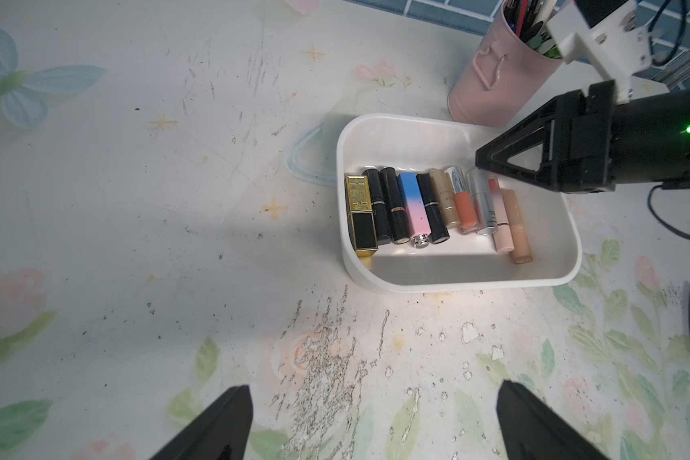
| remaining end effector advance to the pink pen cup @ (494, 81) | 0.296 metres |
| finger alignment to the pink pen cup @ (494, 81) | 0.141 metres to the right and 0.095 metres up |
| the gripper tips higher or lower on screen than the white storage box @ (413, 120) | lower |
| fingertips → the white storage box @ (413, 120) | 0.241 metres |
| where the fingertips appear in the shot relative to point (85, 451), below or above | above |
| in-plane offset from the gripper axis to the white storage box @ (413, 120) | 0.040 metres to the right and 0.061 metres up |
